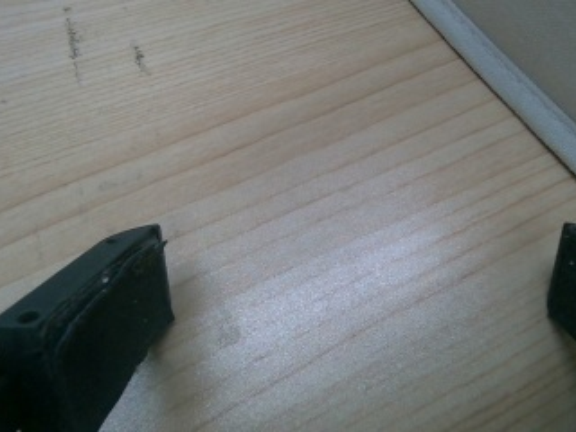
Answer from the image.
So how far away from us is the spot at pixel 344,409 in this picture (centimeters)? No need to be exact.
Approximately 9 centimetres.

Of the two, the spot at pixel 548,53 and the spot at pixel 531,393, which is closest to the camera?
The spot at pixel 531,393.

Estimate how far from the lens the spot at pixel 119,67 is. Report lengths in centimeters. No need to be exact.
Approximately 14 centimetres.

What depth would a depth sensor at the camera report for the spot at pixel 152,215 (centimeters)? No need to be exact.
Approximately 12 centimetres.

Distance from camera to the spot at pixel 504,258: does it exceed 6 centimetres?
Yes.

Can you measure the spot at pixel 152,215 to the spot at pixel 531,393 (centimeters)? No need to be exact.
Approximately 11 centimetres.

